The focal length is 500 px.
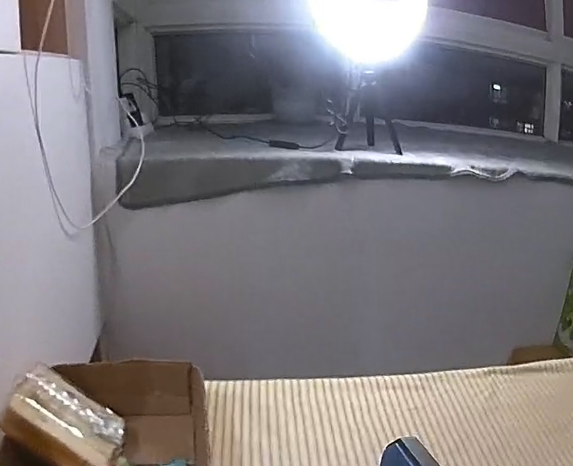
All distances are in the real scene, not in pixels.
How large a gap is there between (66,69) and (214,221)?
1.283 feet

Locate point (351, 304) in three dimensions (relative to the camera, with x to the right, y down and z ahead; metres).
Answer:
(0.140, 0.146, 1.035)

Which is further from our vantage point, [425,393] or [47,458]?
[425,393]

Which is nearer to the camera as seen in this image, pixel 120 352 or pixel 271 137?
pixel 120 352

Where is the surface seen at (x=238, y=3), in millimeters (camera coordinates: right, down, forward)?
(-122, -753, 1497)

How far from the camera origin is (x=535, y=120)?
1.82 m

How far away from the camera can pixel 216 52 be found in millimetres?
1551

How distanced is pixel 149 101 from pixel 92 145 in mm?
526

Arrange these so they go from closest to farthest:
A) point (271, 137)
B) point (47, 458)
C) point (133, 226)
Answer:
point (47, 458), point (133, 226), point (271, 137)

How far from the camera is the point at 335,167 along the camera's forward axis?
3.078ft

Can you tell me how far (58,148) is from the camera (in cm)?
66.8

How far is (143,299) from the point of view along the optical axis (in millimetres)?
952

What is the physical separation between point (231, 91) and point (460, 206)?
895 millimetres

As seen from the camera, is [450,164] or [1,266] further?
[450,164]

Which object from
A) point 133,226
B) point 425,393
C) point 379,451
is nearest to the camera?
point 379,451

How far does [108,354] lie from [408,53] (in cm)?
139.7

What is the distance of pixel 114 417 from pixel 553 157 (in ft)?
4.50

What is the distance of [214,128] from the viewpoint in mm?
1334

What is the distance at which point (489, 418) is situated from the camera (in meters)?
0.51

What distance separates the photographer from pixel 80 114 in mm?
802

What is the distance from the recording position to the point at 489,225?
1035mm

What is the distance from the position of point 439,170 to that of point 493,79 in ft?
3.37

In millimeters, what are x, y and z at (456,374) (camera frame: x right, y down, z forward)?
(222, 170, 587)
